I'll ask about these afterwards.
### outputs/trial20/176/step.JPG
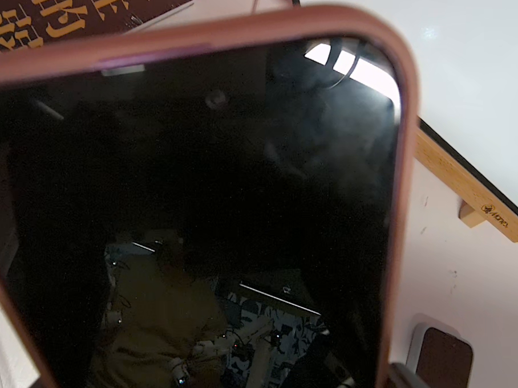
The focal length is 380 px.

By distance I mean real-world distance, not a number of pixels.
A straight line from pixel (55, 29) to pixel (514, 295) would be 52.6 cm long.
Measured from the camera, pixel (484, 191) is 36.5 cm away.
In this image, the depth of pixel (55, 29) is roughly 24.9 cm.
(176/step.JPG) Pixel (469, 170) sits 37.1 cm from the camera.
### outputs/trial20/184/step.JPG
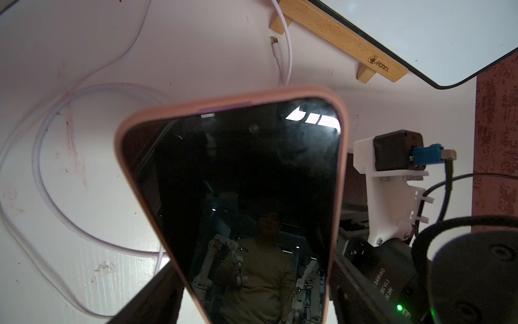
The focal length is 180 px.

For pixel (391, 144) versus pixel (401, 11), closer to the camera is pixel (391, 144).
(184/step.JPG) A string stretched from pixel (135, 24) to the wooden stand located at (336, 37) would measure 22.2 cm.
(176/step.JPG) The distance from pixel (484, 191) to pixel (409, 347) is 15.5 cm.
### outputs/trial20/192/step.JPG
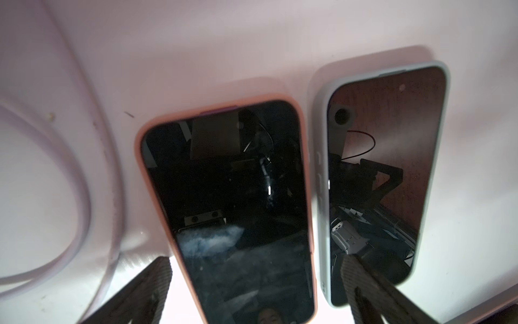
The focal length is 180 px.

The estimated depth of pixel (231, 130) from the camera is 8.6 cm.
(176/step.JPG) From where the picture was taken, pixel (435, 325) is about 41.4 cm away.
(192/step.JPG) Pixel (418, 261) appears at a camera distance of 15.6 cm.
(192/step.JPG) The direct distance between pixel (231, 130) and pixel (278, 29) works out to 4.6 cm.
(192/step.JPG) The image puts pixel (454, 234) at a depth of 15.5 cm.
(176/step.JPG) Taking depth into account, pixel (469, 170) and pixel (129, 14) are 32.3 cm apart.
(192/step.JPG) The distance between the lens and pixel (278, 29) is 8.0 cm.
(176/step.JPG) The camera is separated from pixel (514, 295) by 46.9 cm.
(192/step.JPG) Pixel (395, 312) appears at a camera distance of 6.1 cm.
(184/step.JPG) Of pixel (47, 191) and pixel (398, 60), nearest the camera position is pixel (47, 191).
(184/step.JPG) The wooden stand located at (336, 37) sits 21.1 cm from the camera.
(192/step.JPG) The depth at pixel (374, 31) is 8.9 cm.
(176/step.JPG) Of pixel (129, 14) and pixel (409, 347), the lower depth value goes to pixel (129, 14).
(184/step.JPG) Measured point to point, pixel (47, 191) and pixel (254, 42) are 26.7 cm apart.
